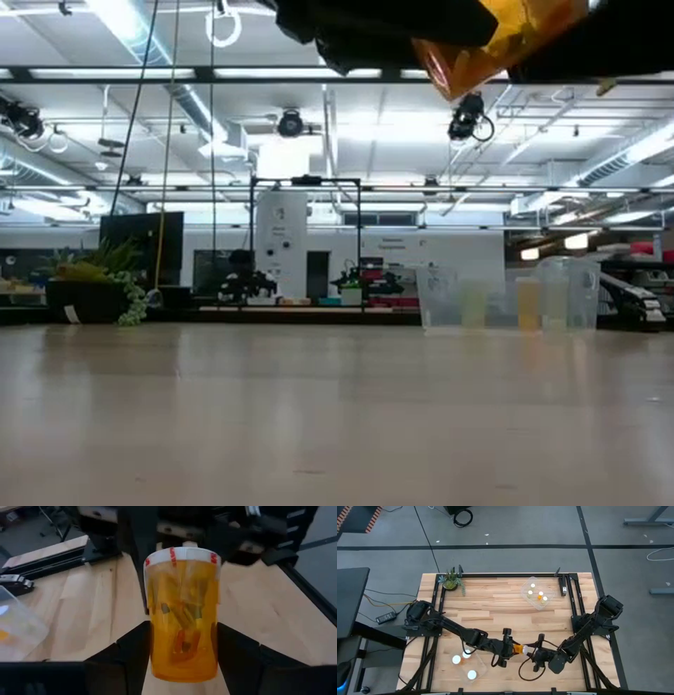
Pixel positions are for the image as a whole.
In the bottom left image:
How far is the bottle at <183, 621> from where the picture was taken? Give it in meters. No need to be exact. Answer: 0.09 meters
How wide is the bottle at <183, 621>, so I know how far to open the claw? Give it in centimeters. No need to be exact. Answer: 4 centimeters
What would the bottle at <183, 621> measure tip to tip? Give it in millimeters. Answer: 72 millimeters
